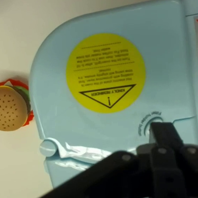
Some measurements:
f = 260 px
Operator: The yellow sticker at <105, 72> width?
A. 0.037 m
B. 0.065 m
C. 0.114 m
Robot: B. 0.065 m
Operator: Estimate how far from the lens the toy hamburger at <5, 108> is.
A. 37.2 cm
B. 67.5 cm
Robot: A. 37.2 cm
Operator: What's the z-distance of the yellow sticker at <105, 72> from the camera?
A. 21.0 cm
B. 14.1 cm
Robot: A. 21.0 cm
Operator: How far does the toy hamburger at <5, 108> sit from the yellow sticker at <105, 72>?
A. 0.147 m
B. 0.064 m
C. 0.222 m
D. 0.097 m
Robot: C. 0.222 m
